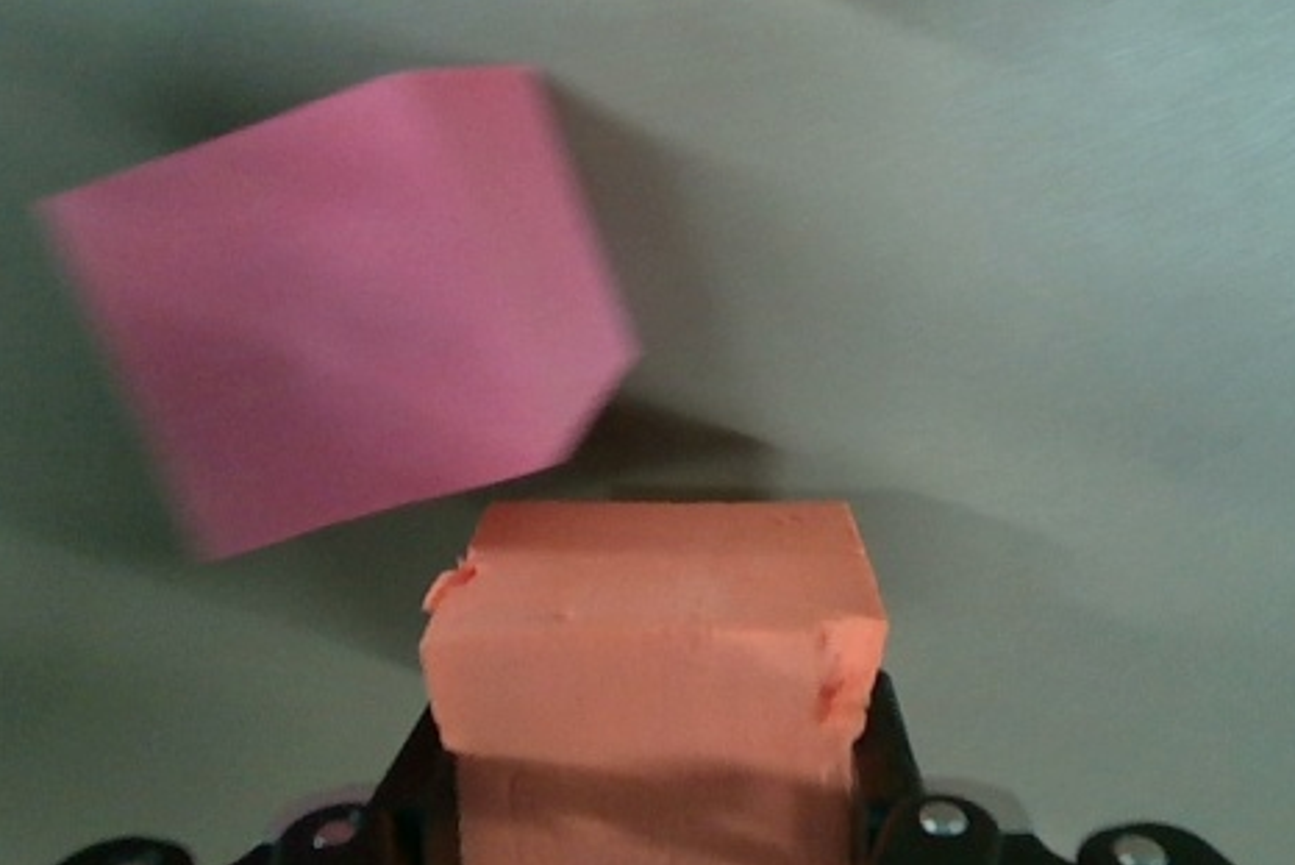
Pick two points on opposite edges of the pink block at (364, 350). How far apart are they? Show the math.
Physical size ≈ 5.9 cm
Edges: (280, 117), (419, 499)
Size in pixels = √((419 - 280)² + (499 - 117)²) = 407 px
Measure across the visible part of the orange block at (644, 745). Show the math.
Physical size ≈ 5.0 cm
Edges: (448, 745), (851, 745)
Size in pixels = 851 - 448 = 403 px
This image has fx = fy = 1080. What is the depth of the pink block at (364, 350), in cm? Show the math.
Depth = focal length · physical size / size in pixels = 1080 · 5.9 / 407 = 15.7 cm
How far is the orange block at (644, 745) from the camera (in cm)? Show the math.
Depth = focal length · physical size / size in pixels = 1080 · 5.0 / 403 = 13.4 cm
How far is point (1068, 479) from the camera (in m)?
0.21
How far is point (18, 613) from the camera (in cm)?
23.1
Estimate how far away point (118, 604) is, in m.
0.23
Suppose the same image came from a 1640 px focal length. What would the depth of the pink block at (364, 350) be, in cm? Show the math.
Depth = focal length · physical size / size in pixels = 1640 · 5.9 / 407 = 23.8 cm
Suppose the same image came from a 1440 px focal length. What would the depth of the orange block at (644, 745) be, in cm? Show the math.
Depth = focal length · physical size / size in pixels = 1440 · 5.0 / 403 = 17.9 cm
